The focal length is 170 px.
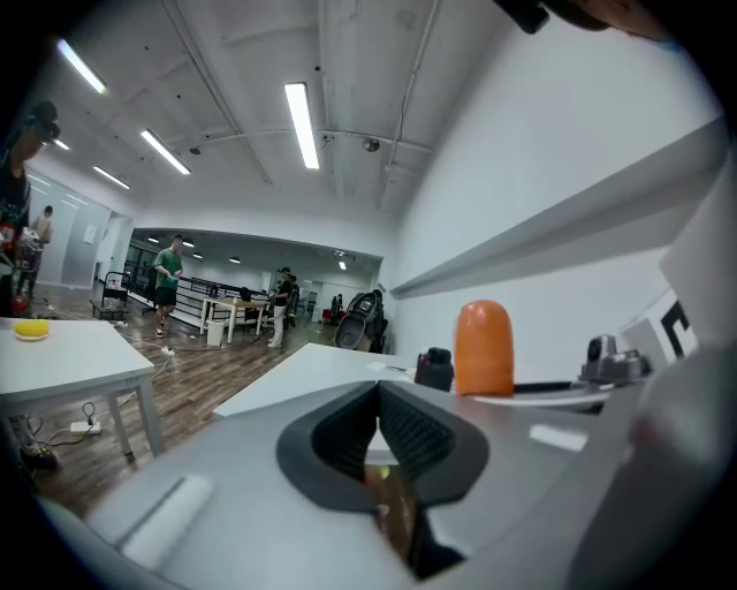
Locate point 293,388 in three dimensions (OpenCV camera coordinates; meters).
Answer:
(-0.273, 0.330, 0.537)

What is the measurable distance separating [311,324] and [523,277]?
5.032 m

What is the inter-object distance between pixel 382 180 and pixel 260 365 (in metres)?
3.380

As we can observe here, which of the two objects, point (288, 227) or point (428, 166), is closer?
point (428, 166)

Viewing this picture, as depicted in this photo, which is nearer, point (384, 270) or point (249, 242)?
point (384, 270)

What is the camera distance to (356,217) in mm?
3166

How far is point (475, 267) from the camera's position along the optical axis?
1.091 m

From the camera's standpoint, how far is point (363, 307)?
211.3cm

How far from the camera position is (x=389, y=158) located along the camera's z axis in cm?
186.3

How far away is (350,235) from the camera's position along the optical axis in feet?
10.223

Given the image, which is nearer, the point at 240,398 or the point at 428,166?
the point at 240,398

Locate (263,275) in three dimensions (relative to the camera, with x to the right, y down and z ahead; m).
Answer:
(-3.064, -0.540, 4.473)

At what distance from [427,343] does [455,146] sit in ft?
5.925

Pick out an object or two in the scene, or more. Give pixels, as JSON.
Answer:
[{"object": "sausage", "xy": [484, 347]}]

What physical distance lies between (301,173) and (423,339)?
3.363 meters

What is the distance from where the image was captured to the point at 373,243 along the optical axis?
3.159 metres

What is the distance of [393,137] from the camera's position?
5.587 feet

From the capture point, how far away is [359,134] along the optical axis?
5.022 ft
